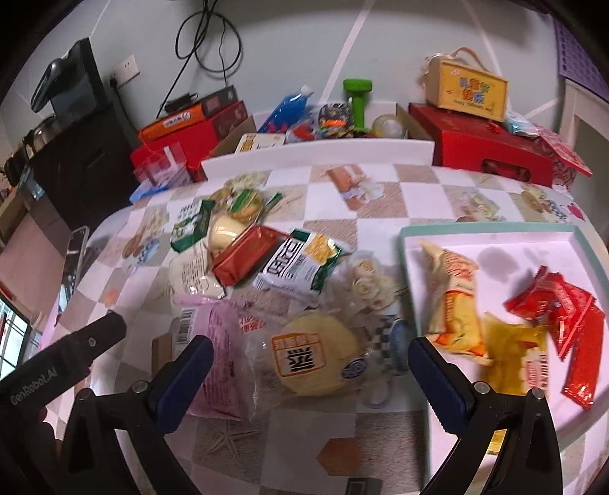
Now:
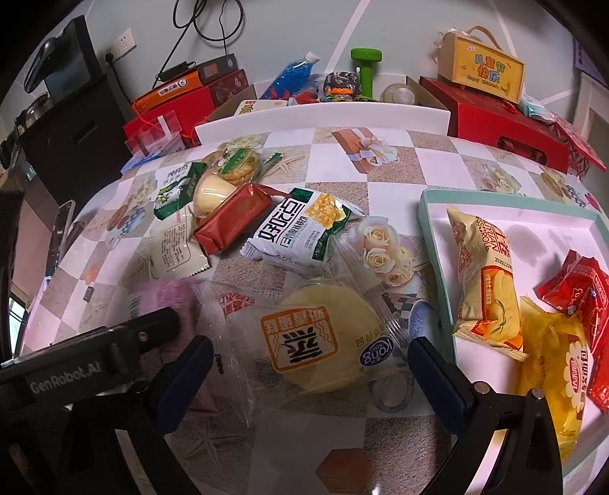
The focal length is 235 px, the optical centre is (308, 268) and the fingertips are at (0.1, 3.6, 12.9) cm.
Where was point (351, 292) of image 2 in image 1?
[337, 322]
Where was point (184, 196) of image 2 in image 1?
[198, 231]
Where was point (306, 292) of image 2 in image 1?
[304, 321]
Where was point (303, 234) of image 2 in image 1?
[302, 270]
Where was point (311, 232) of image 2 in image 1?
[309, 268]
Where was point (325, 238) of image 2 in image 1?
[320, 272]
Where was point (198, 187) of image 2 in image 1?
[212, 226]
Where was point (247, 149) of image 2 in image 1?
[251, 189]
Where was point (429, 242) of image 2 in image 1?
[407, 271]
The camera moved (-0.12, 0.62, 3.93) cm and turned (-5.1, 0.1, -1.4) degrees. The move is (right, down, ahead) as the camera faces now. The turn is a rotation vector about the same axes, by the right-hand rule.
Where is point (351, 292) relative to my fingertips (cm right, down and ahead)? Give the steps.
Match in image 1: (337, 322)
Lens distortion: too large to triangulate
Depth by eye: about 11.1 cm
Right of the camera = (x - centre x) * depth / focal length = (351 - 308) * 11.1 / 235 = 2.0 cm
Down from the camera = (y - centre y) * depth / focal length = (292 - 268) * 11.1 / 235 = 1.1 cm
From the fingertips = (right, down, depth) - fingertips = (2.0, 1.1, 11.1) - (0.1, 3.6, 12.9) = (1.9, -2.5, -1.8) cm
Between the fingers? no
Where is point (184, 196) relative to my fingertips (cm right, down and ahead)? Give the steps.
Match in image 1: (198, 231)
Lens distortion: too large to triangulate
Depth by eye: about 21.9 cm
Right of the camera: about -13.3 cm
Down from the camera: about -7.8 cm
From the fingertips = (right, down, depth) - fingertips = (-13.3, -7.8, 21.9) - (0.1, 3.6, 12.9) = (-13.4, -11.4, 9.0) cm
Between the fingers? no
